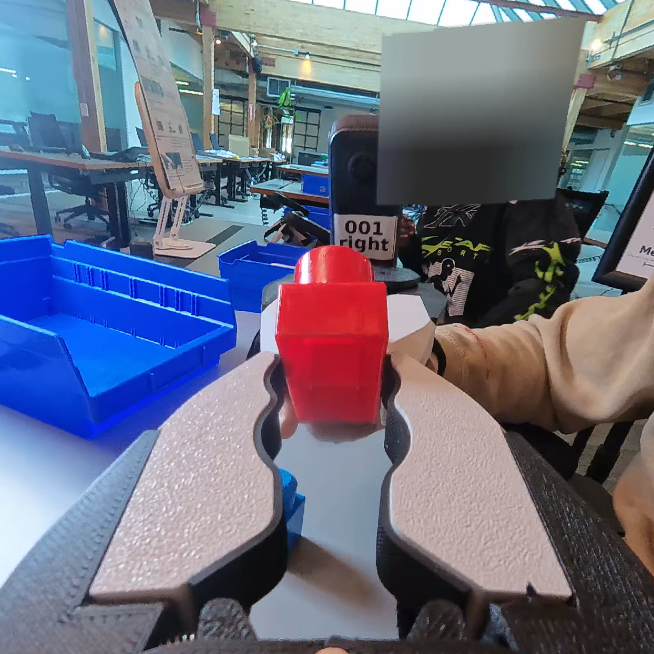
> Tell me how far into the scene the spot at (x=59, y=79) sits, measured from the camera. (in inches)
212.1 in
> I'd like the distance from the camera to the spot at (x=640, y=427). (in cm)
90.7 cm
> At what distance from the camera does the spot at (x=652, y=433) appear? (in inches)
13.2 in
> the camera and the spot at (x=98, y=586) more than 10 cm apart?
No
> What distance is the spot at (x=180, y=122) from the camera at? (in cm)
123.2 cm
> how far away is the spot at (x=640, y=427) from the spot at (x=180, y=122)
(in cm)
136.5 cm
